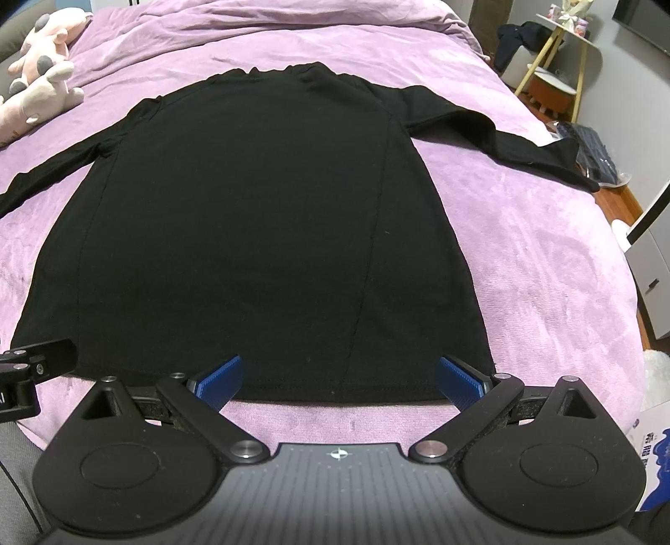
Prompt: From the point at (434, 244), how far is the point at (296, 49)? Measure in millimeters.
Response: 635

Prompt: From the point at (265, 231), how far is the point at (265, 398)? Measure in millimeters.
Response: 145

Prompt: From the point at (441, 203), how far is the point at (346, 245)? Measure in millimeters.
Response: 110

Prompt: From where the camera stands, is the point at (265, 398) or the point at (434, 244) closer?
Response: point at (265, 398)

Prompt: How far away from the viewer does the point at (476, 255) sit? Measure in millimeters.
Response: 267

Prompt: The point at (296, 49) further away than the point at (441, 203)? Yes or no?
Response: Yes

